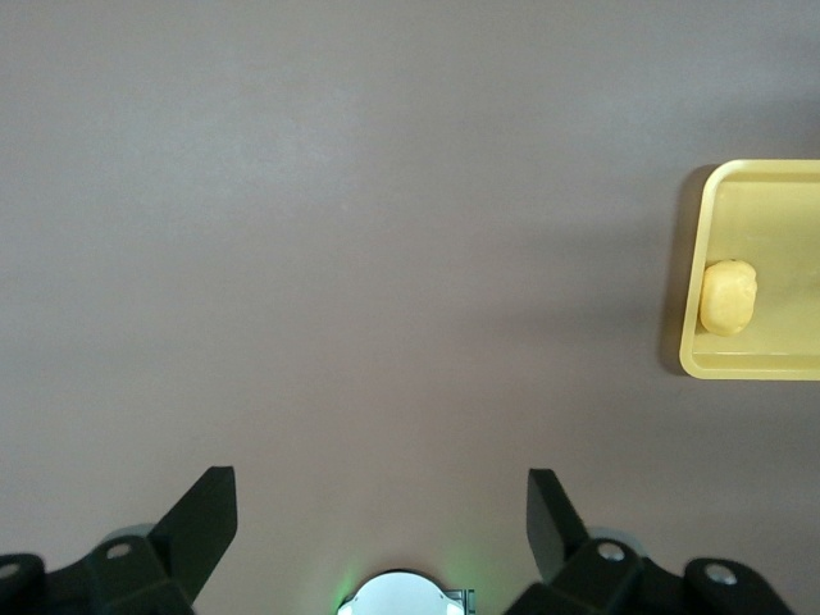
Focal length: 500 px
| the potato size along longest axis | 4 inches |
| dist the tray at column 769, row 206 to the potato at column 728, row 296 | 5 inches |
